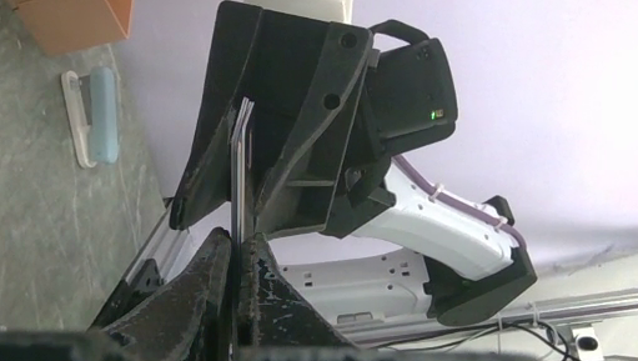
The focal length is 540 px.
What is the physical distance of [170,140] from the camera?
32.97 inches

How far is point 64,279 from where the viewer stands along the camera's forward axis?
48.9 cm

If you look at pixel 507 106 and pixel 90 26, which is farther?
pixel 507 106

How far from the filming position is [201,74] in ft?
2.63

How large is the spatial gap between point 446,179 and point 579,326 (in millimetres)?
350

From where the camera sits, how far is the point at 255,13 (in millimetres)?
261

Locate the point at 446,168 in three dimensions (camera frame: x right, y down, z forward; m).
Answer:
(0.197, -0.020, 0.873)

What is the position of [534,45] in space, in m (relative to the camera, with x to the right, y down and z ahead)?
(0.307, -0.194, 0.803)

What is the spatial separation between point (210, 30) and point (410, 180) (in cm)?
45.2

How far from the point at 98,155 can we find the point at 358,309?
0.32 m

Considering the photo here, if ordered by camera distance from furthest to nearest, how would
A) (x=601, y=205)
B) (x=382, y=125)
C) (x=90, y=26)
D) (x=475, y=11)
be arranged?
1. (x=601, y=205)
2. (x=475, y=11)
3. (x=90, y=26)
4. (x=382, y=125)

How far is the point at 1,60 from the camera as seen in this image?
447mm

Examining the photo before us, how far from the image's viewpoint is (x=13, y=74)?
46.0 centimetres

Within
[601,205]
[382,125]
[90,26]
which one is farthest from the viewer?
[601,205]

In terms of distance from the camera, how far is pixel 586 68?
81.6 centimetres

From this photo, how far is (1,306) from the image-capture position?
1.289ft

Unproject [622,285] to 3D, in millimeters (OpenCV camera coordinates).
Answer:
(506, 176, 958)

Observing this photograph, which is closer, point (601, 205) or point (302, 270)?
point (302, 270)

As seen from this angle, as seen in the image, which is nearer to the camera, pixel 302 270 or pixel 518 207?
pixel 302 270

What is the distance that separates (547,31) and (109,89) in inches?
23.96

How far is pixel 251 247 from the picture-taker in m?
0.12

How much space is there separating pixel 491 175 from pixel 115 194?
0.57 m

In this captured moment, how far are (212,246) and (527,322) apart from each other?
0.91 metres
